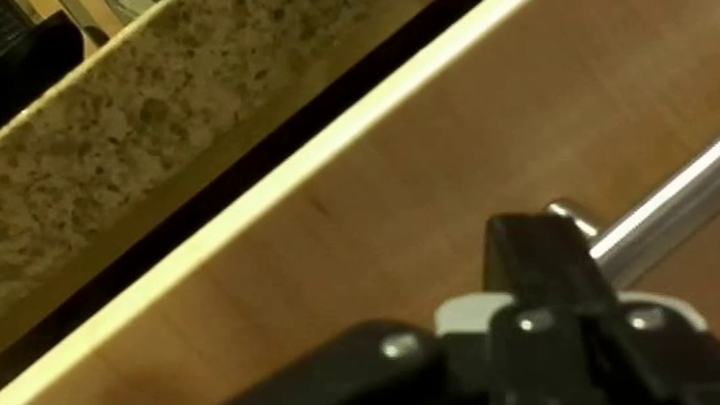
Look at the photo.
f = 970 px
depth to the counter at 146,113:
266 mm
point 486,318/point 311,52 farther from lens:
point 311,52
distance from camera to point 12,274:
269 mm
point 331,49 depth from viewpoint:
274 mm
point 175,107 z-depth:
268 mm
